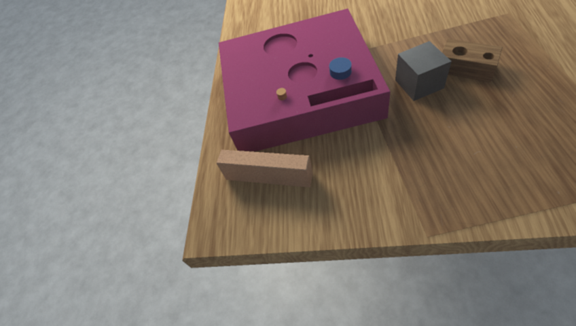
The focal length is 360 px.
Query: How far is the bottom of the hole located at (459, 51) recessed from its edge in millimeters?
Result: 9 millimetres
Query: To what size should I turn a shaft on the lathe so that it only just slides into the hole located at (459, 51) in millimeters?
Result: 18 millimetres
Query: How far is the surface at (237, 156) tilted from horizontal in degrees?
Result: 0 degrees
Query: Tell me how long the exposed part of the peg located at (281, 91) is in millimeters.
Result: 9 millimetres
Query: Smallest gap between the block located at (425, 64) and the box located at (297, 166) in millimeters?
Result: 161 millimetres
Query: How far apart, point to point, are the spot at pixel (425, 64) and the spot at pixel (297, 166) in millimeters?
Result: 199 millimetres
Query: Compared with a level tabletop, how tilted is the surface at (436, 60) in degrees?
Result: 0 degrees
